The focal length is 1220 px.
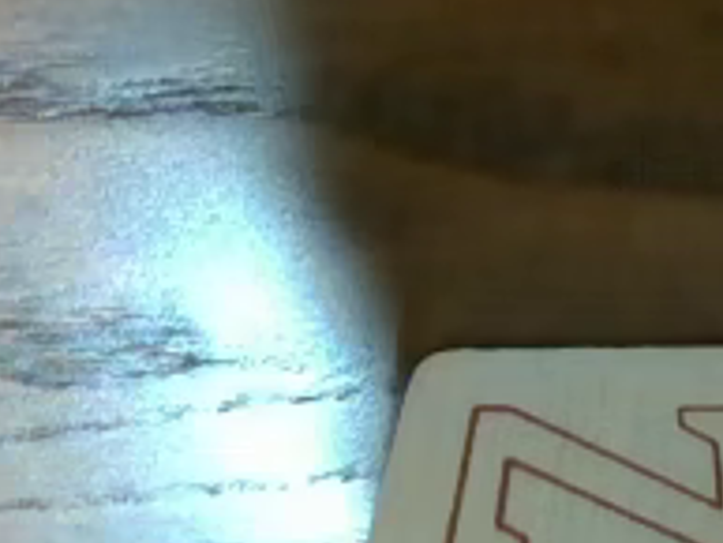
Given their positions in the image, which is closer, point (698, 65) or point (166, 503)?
point (698, 65)

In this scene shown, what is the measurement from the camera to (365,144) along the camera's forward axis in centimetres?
8.3

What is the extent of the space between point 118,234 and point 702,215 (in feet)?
0.13

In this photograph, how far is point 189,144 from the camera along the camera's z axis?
3.35 inches

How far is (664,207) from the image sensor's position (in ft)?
0.27

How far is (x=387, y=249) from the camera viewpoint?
0.283 feet

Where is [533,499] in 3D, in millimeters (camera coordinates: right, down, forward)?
(11, 14, 73)

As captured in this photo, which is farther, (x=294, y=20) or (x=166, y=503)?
(x=166, y=503)

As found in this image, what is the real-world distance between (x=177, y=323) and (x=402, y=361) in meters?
0.02

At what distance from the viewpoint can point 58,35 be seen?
8.3cm

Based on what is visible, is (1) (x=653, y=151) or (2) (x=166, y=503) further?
(2) (x=166, y=503)

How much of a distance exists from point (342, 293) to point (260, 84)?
0.02 meters

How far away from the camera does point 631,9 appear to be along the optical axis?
75 mm

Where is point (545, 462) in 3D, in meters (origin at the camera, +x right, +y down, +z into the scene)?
(0.012, 0.012, 0.076)

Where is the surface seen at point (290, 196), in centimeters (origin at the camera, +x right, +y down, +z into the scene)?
(-0.4, -0.5, 8.6)

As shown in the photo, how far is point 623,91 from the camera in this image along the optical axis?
0.254 ft

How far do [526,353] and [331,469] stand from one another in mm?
19

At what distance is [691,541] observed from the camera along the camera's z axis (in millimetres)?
69

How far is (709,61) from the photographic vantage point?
7.5cm
